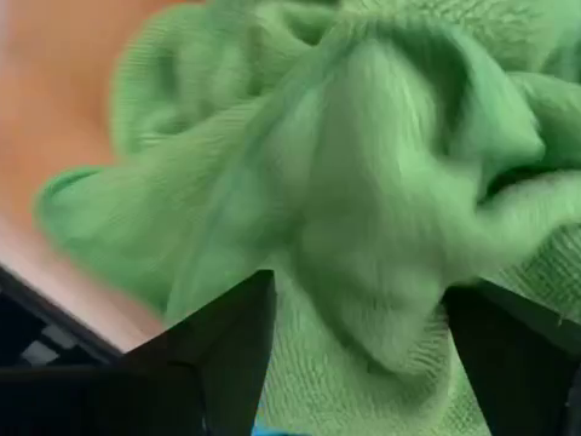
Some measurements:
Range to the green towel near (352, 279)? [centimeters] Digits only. 9.9
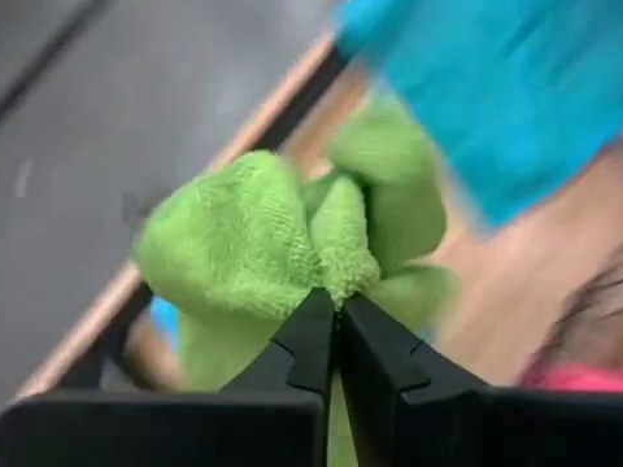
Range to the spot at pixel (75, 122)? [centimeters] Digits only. 152.5
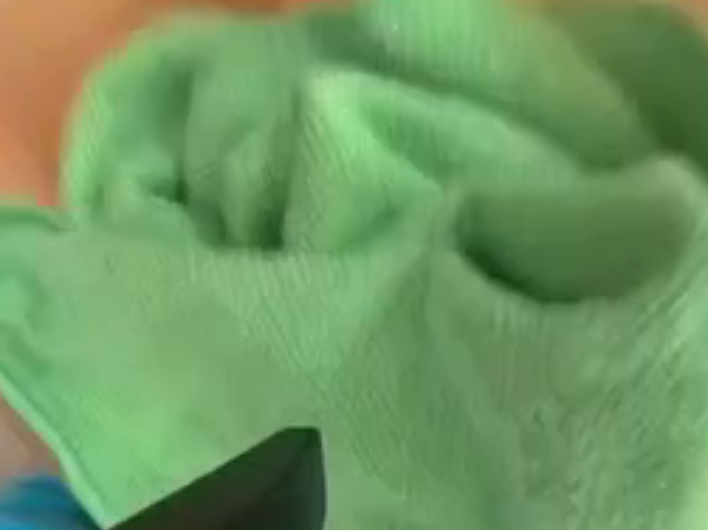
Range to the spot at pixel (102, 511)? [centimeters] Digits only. 21.9
